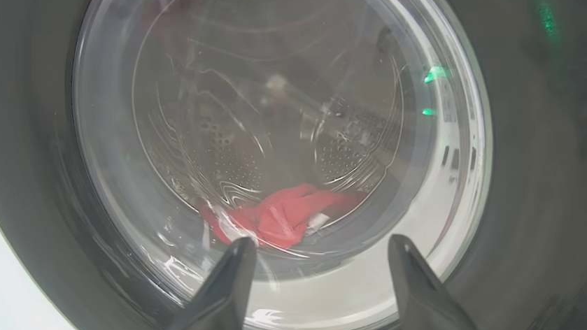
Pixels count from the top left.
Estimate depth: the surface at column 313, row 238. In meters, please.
0.370 meters

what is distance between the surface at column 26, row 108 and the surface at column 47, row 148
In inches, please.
1.4 inches

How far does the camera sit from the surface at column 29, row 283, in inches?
13.9 inches

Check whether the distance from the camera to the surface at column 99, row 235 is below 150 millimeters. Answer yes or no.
no

